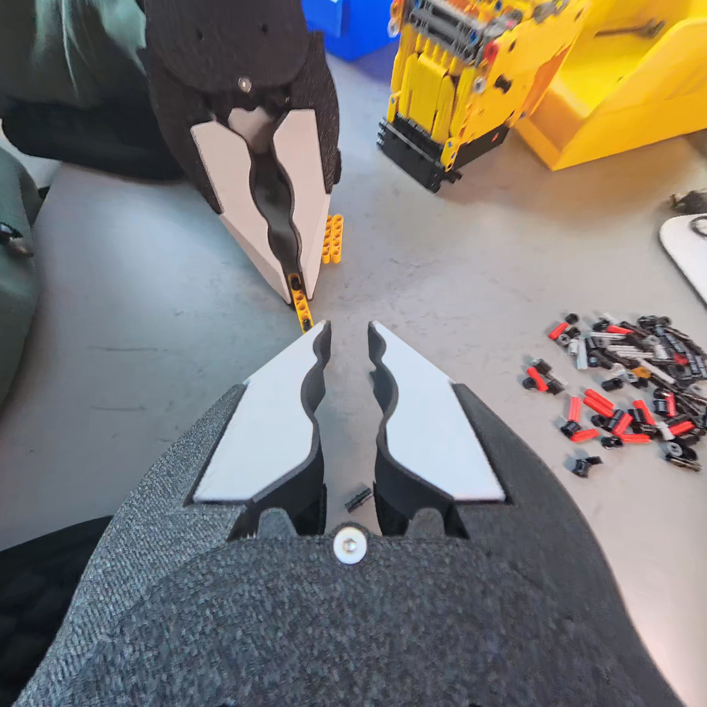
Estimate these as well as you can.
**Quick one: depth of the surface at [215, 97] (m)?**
0.151 m.

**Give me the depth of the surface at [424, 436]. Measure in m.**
0.077 m.

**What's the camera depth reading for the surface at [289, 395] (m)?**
0.090 m.

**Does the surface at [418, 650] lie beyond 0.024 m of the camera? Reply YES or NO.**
YES.

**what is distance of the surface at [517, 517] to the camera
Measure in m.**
0.060 m.

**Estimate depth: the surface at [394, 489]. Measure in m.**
0.073 m.

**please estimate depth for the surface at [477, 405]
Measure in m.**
0.087 m.

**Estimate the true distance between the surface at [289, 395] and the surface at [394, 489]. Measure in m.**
0.040 m.

